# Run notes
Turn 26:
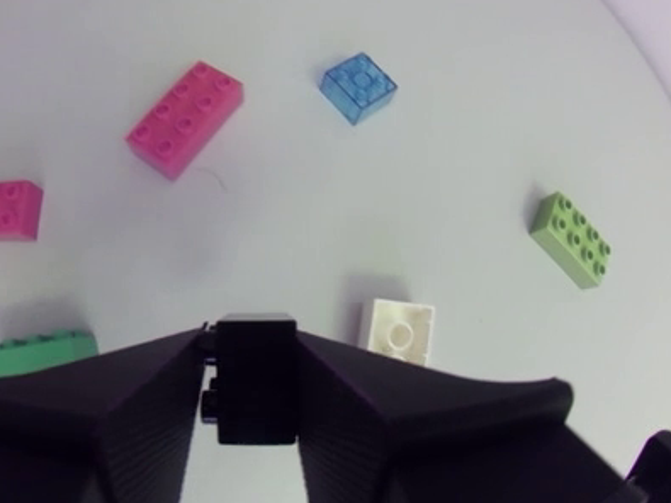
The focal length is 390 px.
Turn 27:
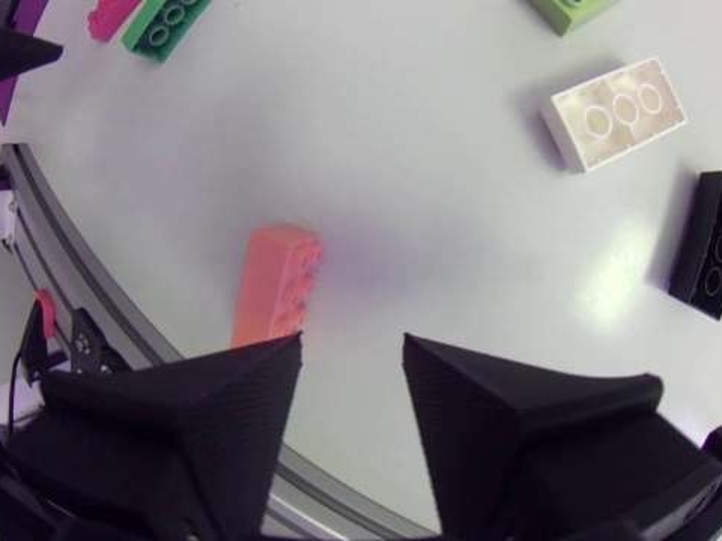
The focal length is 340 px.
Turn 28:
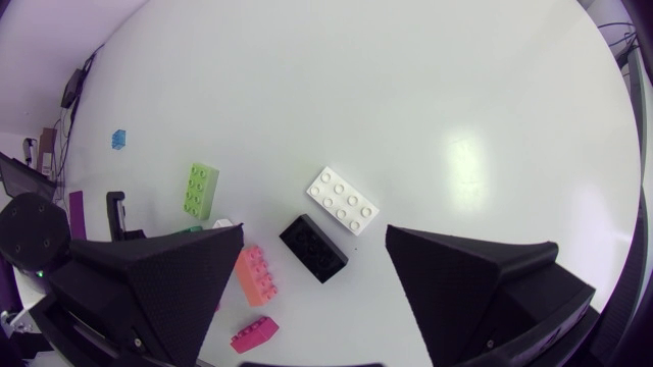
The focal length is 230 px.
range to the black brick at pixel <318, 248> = 0.207 metres
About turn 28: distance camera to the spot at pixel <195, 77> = 0.294 metres
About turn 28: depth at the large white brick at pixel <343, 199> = 0.207 metres
